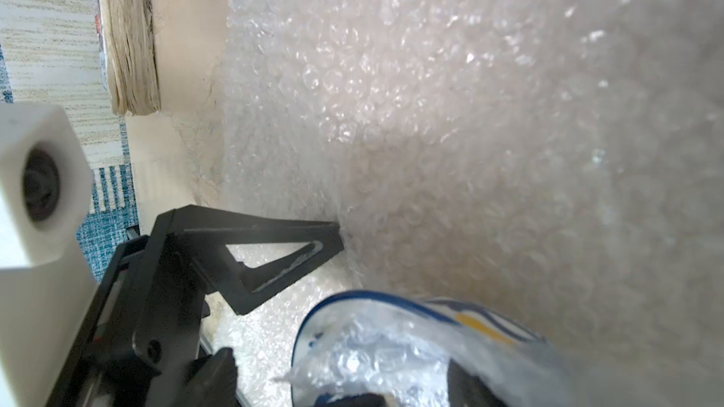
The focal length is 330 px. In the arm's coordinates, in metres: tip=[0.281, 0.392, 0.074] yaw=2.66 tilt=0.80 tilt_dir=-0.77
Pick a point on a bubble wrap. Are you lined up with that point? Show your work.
Bubble wrap: pixel (517, 74)
Where the gripper would land if lowered straight down: (447, 286)
Gap right in the image: about 0.017 m
Gap up in the image: about 0.077 m
Image right, in the arm's axes = (cos(yaw), sin(yaw)) = (cos(2.66), sin(2.66)) = (-0.886, 0.463)
Image up, in the arm's axes = (-sin(yaw), cos(yaw)) = (-0.463, -0.886)
Move = gap right * image right + gap up * image up = 0.017 * (-0.886, 0.463) + 0.077 * (-0.463, -0.886) = (-0.051, -0.060) m
Goal = tip + move = (0.281, 0.392) + (-0.051, -0.060) = (0.230, 0.332) m
Length of the move = sqrt((-0.051)^2 + (-0.060)^2) = 0.079 m
Lined up (within 0.02 m)? 0.079 >= 0.02, so no
